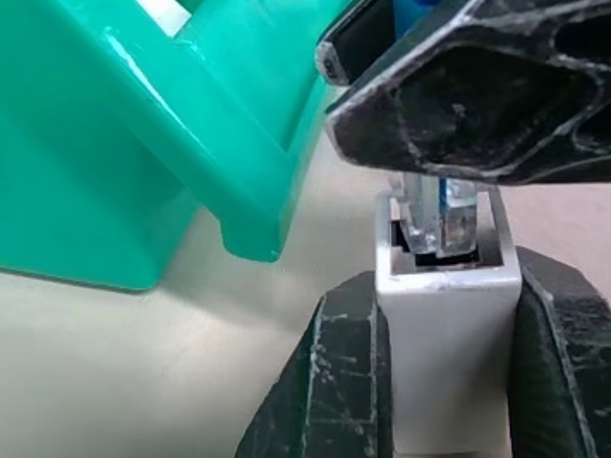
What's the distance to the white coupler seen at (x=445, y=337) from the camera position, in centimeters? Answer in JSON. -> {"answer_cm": 8.2}
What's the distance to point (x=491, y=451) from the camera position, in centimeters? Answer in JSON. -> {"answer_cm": 9.1}
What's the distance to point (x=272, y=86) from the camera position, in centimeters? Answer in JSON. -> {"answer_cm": 10.3}
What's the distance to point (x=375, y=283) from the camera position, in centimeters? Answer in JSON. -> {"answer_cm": 8.2}
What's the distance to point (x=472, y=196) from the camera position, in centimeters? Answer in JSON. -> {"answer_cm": 7.8}
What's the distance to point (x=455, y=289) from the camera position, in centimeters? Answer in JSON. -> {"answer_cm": 7.8}
